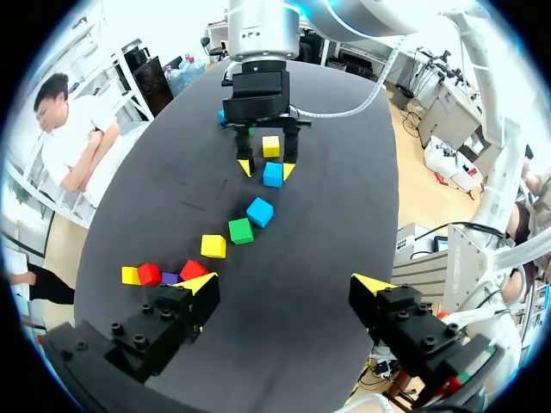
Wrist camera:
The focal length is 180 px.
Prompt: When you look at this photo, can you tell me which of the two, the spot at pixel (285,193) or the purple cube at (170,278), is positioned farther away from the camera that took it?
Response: the spot at pixel (285,193)

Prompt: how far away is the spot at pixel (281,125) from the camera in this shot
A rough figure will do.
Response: about 24 cm

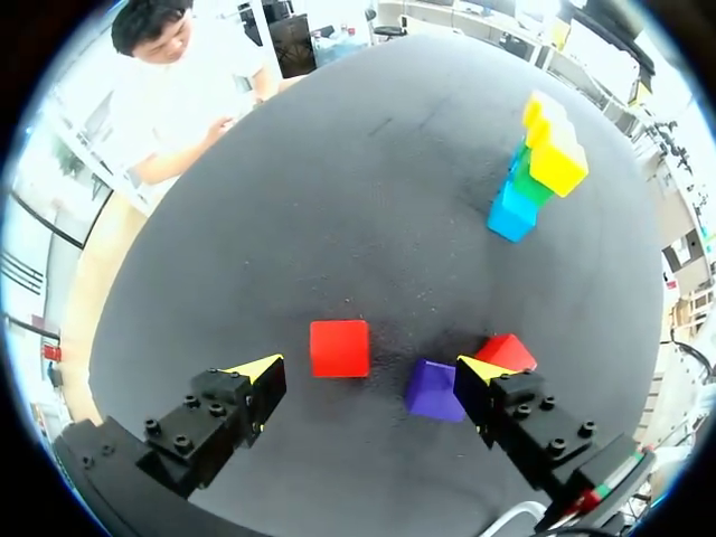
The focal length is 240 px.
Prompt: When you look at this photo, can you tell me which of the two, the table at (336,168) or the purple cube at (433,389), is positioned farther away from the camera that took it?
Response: the table

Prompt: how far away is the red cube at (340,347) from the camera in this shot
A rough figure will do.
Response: about 12 cm

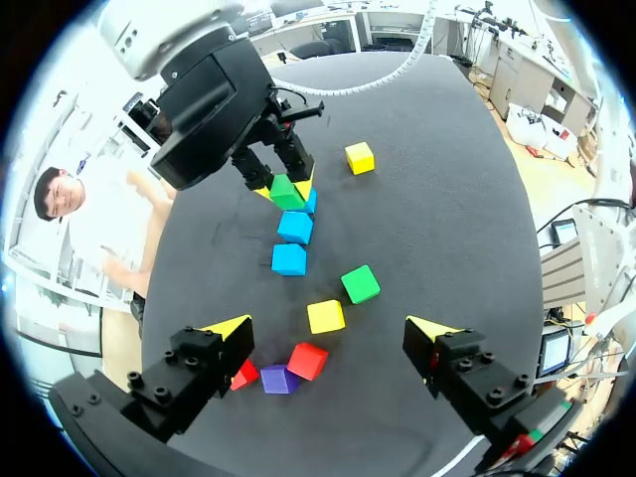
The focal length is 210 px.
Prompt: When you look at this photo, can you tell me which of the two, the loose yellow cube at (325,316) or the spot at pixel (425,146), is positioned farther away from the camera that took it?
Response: the spot at pixel (425,146)

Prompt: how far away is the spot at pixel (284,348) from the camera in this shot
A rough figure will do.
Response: about 22 cm

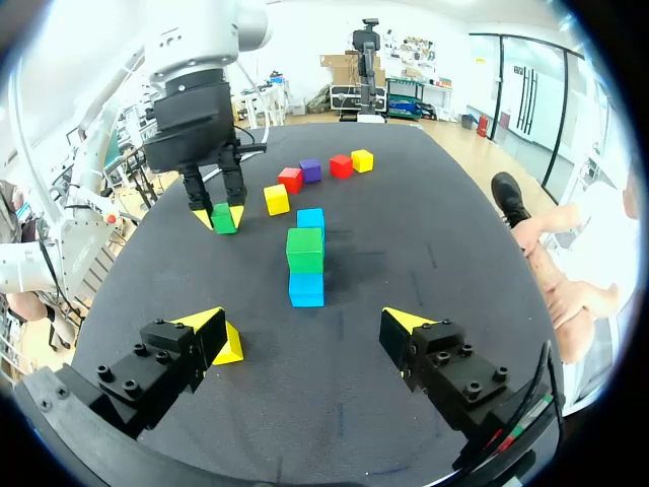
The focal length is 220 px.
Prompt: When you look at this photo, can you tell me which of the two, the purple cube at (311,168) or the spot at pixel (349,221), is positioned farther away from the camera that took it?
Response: the purple cube at (311,168)

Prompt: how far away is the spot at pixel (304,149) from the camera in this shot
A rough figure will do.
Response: about 47 cm

